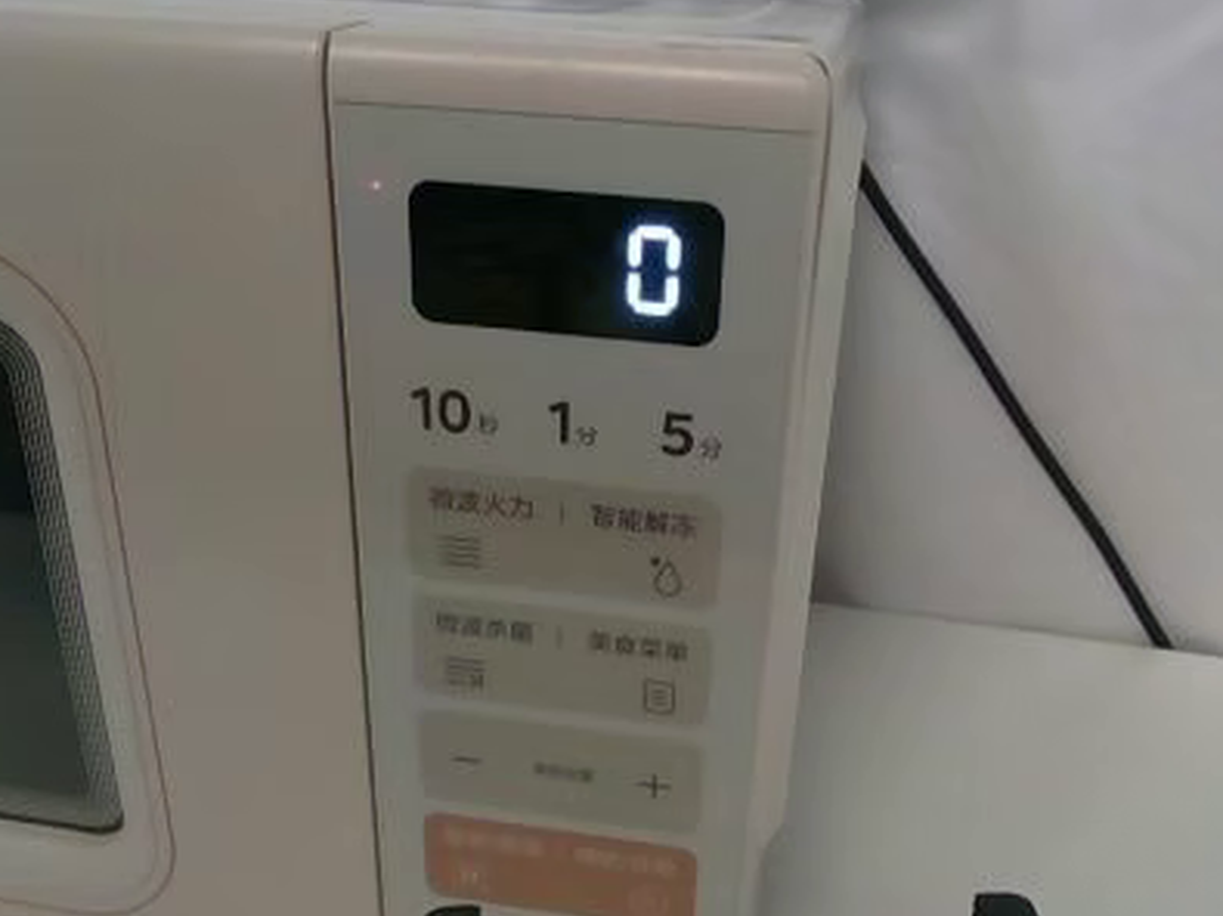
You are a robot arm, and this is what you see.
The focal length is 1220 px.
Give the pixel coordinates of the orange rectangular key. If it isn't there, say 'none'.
(558, 880)

